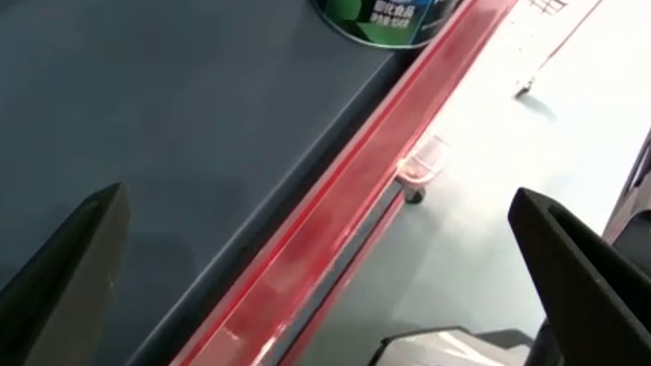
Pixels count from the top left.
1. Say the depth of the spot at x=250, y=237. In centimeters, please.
17.6 centimeters
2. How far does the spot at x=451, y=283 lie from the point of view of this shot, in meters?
1.302 meters
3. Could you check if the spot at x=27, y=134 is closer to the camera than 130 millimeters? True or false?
False
